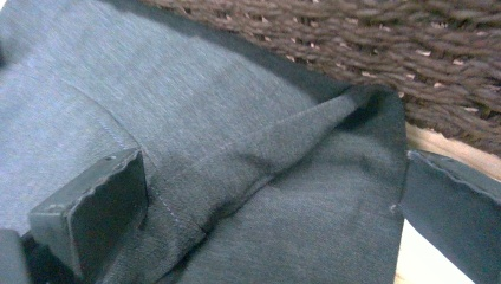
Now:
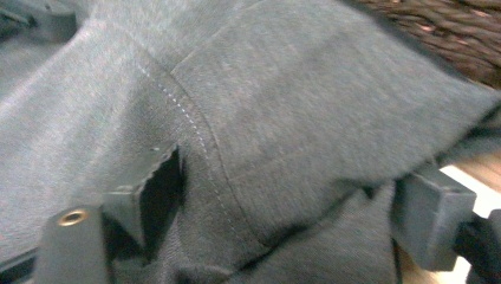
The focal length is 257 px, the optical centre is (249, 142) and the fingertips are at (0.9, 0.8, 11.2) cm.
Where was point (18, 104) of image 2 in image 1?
out of view
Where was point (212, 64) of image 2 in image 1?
[139, 97]
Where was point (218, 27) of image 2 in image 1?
[142, 71]
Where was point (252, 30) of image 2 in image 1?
[170, 69]
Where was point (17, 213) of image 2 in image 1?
out of view
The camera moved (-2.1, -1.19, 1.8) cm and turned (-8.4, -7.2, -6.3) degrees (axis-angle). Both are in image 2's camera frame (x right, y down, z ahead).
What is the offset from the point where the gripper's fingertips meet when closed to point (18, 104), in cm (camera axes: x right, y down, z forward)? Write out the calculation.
Match in image 1: out of view, so can't triangulate
Depth: about 16.1 cm
Right of the camera = (x - centre x) * depth / focal length = (18 - 249) * 16.1 / 257 = -14.5 cm
Down from the camera = (y - centre y) * depth / focal length = (104 - 142) * 16.1 / 257 = -2.4 cm
From the fingertips = (right, down, depth) - fingertips = (-14.5, -2.4, 16.1) - (0.9, 0.8, 11.2) = (-15.4, -3.2, 4.9) cm
Between the fingers? no
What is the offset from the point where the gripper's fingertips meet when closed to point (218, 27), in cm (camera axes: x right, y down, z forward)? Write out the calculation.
Match in image 1: (142, 71)
Lens distortion: small
Corrected for the turn = (142, 71) rotated by (8.4, 7.2, 6.3) degrees = (184, 22)
Parallax in x = 184 - 218 = -34 px
Pixels from centre = 184 - 249 = -65 px
Depth = (focal length * move right - pixels from centre * move ahead) / parallax = (257 * (-2.1) - (-65) * 1.8) / (-34) = (-539.7 - (-117)) / (-34) = -422.7 / (-34) = 12.4 cm
Right of the camera = (x - centre x) * depth / focal length = (218 - 249) * 12.4 / 257 = -1.5 cm
Down from the camera = (y - centre y) * depth / focal length = (27 - 142) * 12.4 / 257 = -5.5 cm
From the fingertips = (right, down, depth) - fingertips = (-1.5, -5.5, 12.4) - (0.9, 0.8, 11.2) = (-2.4, -6.3, 1.2) cm
Between the fingers? no
